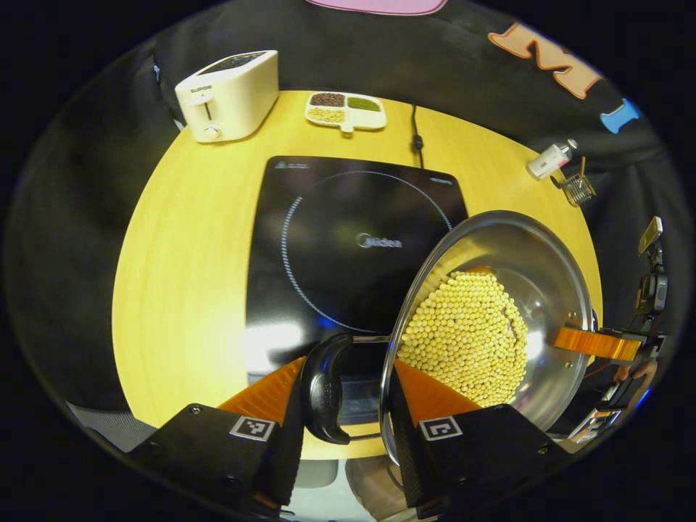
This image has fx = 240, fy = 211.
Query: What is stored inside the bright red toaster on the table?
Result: The toaster is cream-white, not red.
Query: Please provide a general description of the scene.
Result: A robotic gripper with orange fingers is at a metal pan containing many round, pale yellow pieces, beside a black cooktop on a yellow table. A cream-coloured toaster and a small divided dish stand toward the back of the table. Dark fabric surrounds the workspace.
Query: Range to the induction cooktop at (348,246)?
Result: I'd say 23.4 cm.
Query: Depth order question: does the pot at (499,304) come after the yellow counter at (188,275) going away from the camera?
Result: nope
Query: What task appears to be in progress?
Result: The gripper appears to be handling a metal pan of round yellow pieces beside the cooktop.
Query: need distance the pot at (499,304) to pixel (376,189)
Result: Just about 20.2 cm.
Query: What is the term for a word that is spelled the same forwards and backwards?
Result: Such a word is called a palindrome.
